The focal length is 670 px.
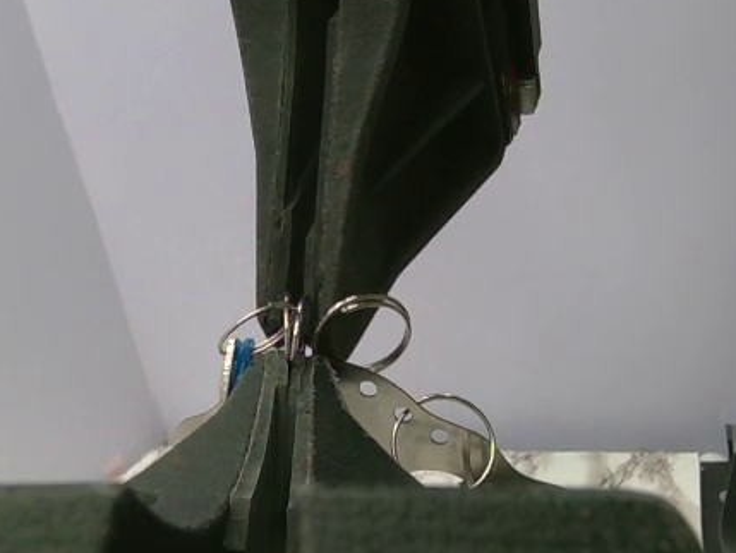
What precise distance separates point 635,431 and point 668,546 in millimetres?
749

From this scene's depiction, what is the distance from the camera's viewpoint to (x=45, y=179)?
0.862 m

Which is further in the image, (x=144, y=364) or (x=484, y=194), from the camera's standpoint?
(x=144, y=364)

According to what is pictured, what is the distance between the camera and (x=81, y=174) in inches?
36.02

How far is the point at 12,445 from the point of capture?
30.79 inches

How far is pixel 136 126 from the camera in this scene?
0.855 metres

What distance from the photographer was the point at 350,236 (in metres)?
0.145

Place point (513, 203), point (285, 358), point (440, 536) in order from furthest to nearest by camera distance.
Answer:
point (513, 203), point (285, 358), point (440, 536)

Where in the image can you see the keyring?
(364, 299)

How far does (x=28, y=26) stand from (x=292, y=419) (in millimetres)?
926

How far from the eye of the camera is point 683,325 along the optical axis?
67.1 cm

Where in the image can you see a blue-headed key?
[234, 366]

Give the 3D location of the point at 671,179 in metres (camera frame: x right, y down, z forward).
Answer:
(0.279, -0.089, 0.637)

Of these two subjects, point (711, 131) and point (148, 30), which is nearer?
point (711, 131)

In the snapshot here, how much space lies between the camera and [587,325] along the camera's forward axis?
70.7cm

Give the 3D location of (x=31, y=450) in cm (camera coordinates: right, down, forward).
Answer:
(-41.7, 21.6, 80.3)

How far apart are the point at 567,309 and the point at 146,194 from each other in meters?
0.549

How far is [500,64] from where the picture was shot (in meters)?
0.170

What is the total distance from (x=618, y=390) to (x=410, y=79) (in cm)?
62.8
